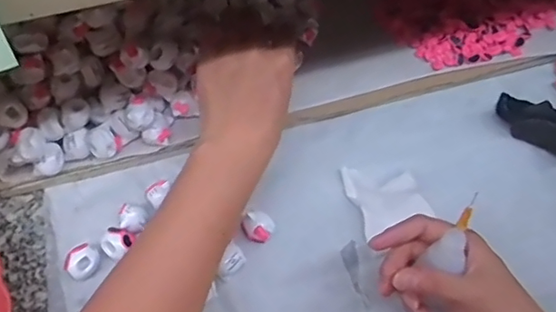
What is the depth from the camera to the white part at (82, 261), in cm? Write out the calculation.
Edge pixels: (69, 274), (95, 248)
Actual size parallel to the image plane ≈ 2.8 cm
Size in the image = sqrt((95 - 69)^2 + (274 - 248)^2) = 37 px
Focal length ≈ 550 px
Depth = focal length * actual size / size in the image = 550 * 2.8 / 37 = 41.6 cm
